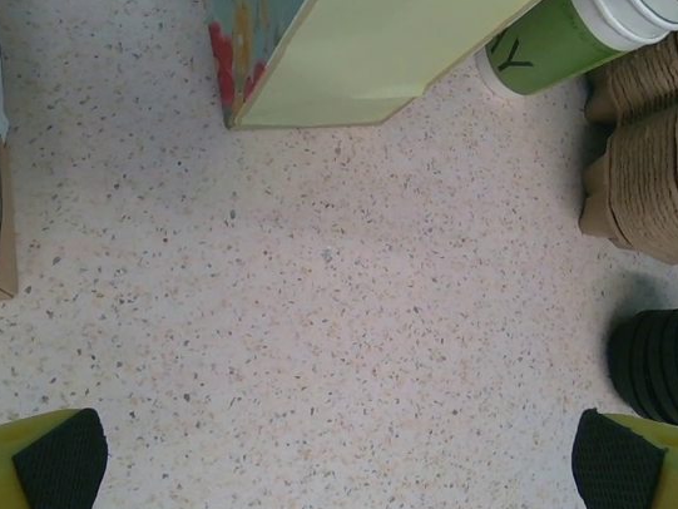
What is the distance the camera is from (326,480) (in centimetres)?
28.4

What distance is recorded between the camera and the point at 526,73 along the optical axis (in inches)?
14.26

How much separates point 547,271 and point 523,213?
0.163 feet

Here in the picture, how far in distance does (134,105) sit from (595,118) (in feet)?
1.249

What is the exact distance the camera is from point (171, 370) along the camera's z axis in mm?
257

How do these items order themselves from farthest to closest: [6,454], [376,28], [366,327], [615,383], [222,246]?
[615,383]
[366,327]
[222,246]
[376,28]
[6,454]

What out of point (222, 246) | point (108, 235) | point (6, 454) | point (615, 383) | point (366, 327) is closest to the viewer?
point (6, 454)

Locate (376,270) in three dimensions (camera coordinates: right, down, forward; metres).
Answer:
(0.025, 0.010, 0.322)

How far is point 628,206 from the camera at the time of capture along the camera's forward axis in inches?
13.93

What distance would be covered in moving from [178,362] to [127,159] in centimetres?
11.4

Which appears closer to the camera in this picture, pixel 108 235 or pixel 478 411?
pixel 108 235

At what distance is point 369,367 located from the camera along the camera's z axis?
1.009ft

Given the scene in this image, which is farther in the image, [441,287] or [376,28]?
[441,287]

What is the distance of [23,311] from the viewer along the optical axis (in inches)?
9.17

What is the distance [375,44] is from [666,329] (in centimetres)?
30.5

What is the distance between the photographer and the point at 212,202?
0.282m

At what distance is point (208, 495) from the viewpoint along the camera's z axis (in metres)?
0.255

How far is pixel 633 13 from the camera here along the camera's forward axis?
0.940 ft

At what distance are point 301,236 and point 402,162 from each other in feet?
0.317

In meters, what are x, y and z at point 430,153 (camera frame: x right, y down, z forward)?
(0.067, -0.074, 0.358)

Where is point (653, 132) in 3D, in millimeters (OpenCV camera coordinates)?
(224, -87, 348)

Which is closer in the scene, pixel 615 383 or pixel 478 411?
pixel 478 411

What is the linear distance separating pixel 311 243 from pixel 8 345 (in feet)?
0.551
